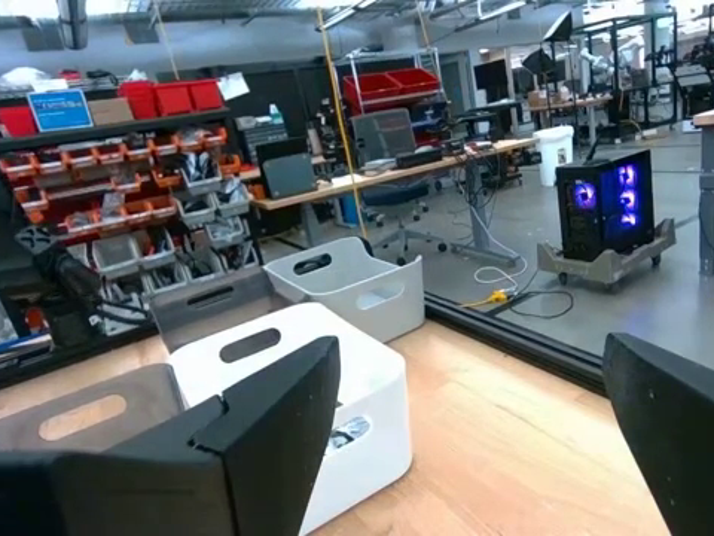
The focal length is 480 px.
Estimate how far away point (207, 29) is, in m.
4.173
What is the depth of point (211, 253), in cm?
217.8
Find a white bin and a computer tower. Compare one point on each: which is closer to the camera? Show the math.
White bin: at (369, 289), depth ≈ 51.9 cm
Computer tower: at (604, 186), depth ≈ 246.2 cm
Comparison: 51.9 < 246.2
Closer to the camera: white bin
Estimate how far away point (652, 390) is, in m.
0.086
